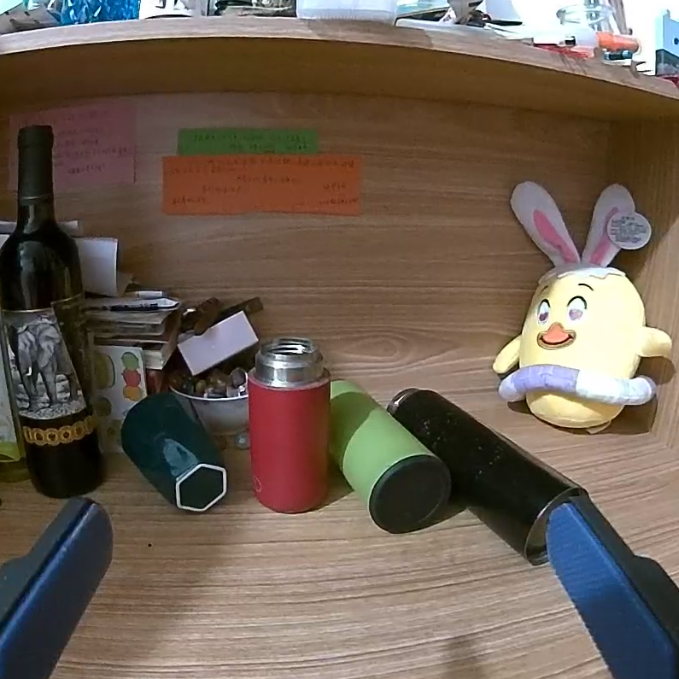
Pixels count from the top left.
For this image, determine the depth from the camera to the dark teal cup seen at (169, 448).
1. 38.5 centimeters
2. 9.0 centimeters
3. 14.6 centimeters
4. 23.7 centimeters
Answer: 1.
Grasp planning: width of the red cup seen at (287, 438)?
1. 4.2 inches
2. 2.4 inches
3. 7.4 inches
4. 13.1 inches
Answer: 2.
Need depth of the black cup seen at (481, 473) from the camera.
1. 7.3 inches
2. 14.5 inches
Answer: 2.
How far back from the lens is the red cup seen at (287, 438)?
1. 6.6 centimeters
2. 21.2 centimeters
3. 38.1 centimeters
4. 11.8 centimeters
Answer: 3.
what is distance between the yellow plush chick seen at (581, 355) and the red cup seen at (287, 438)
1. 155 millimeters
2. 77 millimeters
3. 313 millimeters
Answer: 3.
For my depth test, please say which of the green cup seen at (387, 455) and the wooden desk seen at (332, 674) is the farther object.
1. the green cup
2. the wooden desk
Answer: 1.
